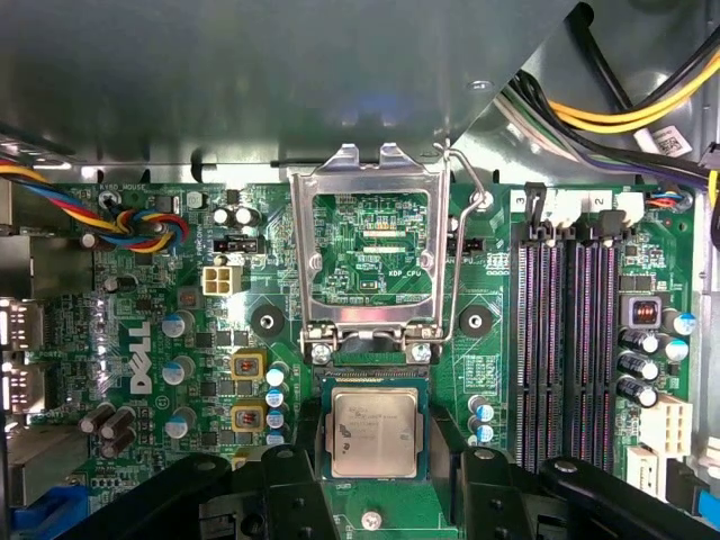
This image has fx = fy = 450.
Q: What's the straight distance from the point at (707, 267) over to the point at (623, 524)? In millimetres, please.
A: That's roughly 129 mm.
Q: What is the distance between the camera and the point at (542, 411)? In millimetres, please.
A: 159 mm from the camera.
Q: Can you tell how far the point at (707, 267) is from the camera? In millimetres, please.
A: It's about 165 mm away.
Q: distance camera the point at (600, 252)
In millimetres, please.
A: It's roughly 154 mm from the lens.
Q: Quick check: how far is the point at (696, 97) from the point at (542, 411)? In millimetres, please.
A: It comes to 132 mm.
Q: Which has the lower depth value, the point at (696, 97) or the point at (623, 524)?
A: That would be the point at (623, 524).
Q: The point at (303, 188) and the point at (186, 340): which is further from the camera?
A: My answer is the point at (186, 340).
